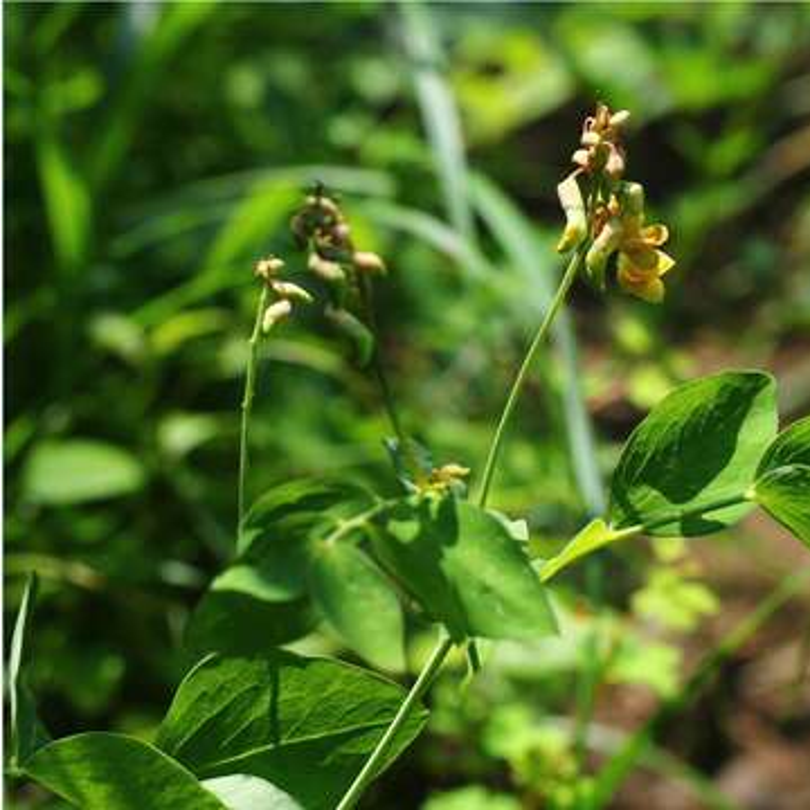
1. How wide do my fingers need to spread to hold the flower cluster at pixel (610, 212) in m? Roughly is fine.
Approximately 0.02 m.
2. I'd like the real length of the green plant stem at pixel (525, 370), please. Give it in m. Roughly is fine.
Approximately 0.06 m.
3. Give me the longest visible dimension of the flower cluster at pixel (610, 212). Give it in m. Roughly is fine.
Approximately 0.04 m.
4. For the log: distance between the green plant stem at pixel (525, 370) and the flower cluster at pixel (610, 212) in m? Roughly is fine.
Approximately 0.04 m.
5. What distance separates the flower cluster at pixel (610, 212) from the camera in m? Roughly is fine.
Approximately 0.50 m.
